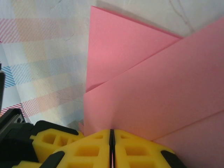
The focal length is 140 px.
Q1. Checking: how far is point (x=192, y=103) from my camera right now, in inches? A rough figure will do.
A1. roughly 2 in

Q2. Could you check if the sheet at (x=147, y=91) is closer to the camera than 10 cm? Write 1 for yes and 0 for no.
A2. 1

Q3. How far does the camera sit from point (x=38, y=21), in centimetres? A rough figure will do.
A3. roughly 15 cm

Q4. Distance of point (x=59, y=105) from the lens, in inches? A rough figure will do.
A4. roughly 7 in

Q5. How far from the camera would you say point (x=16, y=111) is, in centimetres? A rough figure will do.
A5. roughly 14 cm

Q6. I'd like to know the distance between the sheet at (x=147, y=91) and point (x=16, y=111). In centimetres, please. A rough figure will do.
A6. roughly 14 cm

